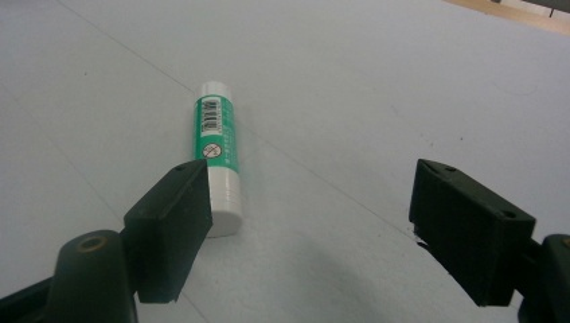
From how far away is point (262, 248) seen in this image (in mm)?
142

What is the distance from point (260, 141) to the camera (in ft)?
0.609

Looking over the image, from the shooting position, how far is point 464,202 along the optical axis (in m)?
0.074

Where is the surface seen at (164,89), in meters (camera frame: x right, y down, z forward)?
(-0.089, -0.055, 0.218)

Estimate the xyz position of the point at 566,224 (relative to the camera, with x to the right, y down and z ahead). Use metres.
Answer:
(0.151, 0.033, 0.155)

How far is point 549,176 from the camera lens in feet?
0.574

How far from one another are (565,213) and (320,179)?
0.443ft

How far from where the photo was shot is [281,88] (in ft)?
0.728

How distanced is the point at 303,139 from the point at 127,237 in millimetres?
135

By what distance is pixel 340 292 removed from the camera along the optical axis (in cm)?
13.0

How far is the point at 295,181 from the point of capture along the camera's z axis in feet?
0.549

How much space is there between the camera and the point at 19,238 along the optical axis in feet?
0.467

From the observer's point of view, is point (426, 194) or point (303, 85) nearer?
point (426, 194)

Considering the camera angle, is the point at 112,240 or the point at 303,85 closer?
the point at 112,240

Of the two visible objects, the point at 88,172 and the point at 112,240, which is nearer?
the point at 112,240

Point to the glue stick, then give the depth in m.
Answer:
(218,151), 0.148 m

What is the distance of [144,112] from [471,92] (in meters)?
0.244

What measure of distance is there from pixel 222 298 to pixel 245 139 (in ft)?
0.313
